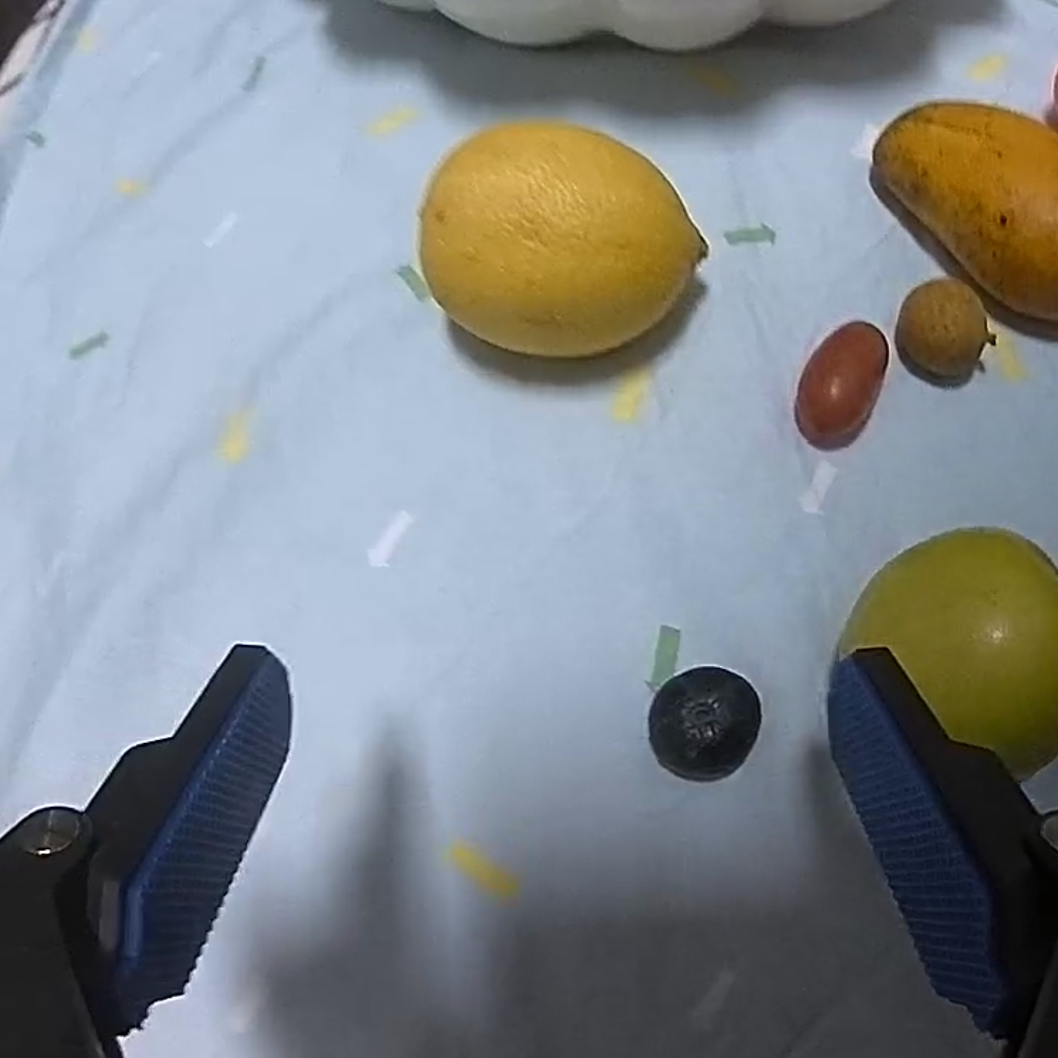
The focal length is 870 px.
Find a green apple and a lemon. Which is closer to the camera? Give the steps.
Green apple: at (973, 645), depth ~ 12.7 cm
Lemon: at (554, 240), depth ~ 17.4 cm
Depths: 12.7 < 17.4
Closer: green apple
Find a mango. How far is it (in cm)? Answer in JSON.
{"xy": [1001, 212], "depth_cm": 18.2}
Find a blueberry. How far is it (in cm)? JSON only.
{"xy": [706, 723], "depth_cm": 15.6}
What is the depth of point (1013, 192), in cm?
18.0
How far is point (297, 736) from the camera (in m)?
0.174
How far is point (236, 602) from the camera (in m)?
0.190
